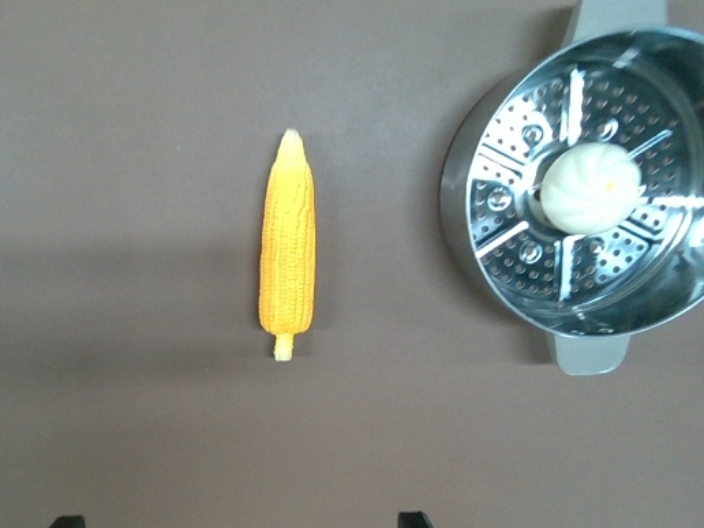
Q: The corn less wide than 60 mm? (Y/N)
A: Y
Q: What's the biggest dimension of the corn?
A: ~209 mm
